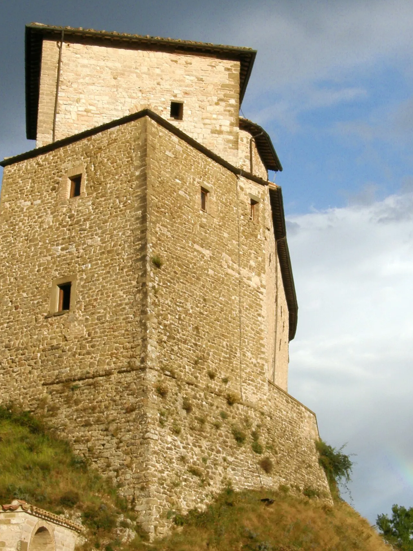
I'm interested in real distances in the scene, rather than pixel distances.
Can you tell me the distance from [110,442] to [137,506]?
185 cm

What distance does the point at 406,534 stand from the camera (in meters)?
52.4

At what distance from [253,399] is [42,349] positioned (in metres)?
6.24

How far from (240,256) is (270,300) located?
13.1 ft

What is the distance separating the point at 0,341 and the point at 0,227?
12.8 ft

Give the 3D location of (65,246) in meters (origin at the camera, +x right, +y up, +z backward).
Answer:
(-4.04, 0.83, -22.23)

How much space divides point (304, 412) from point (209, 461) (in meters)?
6.98

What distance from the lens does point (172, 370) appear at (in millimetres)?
20054

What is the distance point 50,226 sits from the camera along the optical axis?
22.9 metres

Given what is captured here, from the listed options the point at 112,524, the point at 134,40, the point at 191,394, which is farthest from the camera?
the point at 134,40

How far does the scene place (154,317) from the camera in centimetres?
2004

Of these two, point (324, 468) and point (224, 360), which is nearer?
point (224, 360)

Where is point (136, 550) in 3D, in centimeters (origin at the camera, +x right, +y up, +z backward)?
(-149, -587, -1654)

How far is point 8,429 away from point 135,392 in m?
3.47

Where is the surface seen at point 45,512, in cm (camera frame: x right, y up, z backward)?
(-312, -459, -1503)

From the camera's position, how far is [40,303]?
2180cm

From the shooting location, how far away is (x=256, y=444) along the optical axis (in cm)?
2179

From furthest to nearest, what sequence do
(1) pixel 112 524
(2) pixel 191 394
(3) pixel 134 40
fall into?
(3) pixel 134 40
(2) pixel 191 394
(1) pixel 112 524

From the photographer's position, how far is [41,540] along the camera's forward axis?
15215 millimetres

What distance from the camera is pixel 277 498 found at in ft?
68.2

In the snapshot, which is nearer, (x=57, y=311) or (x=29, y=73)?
(x=57, y=311)

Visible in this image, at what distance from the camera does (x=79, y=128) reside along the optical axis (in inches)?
953

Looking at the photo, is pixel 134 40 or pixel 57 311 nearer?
pixel 57 311
